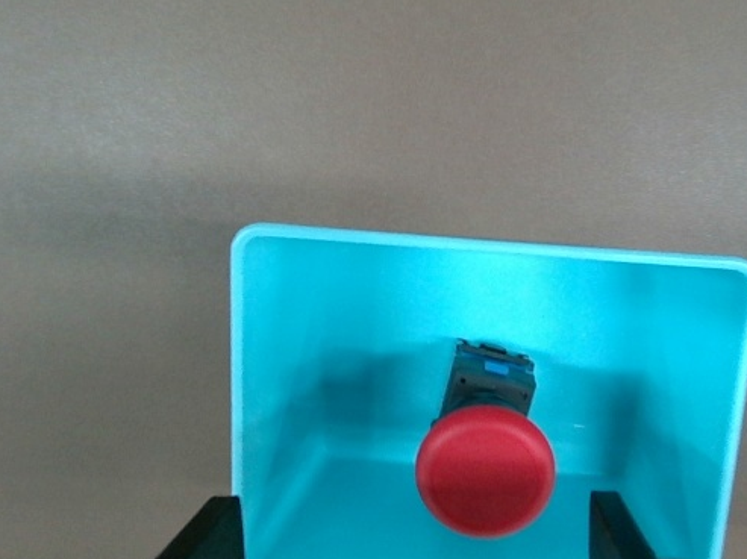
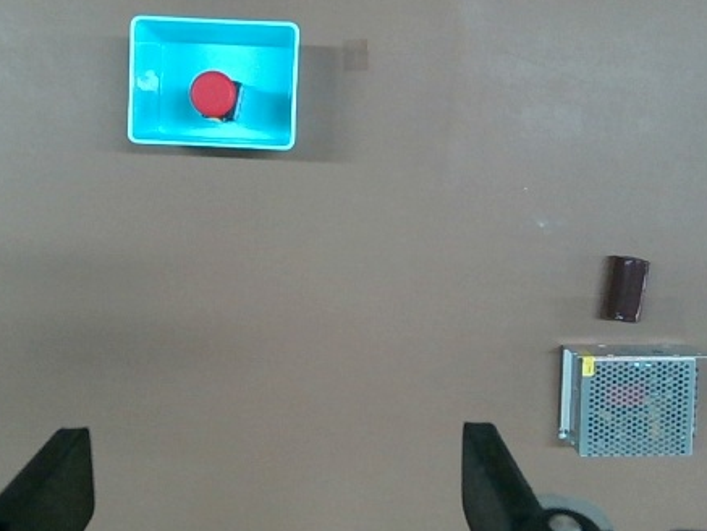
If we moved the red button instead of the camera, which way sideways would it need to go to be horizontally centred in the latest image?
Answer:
right
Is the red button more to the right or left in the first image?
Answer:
right
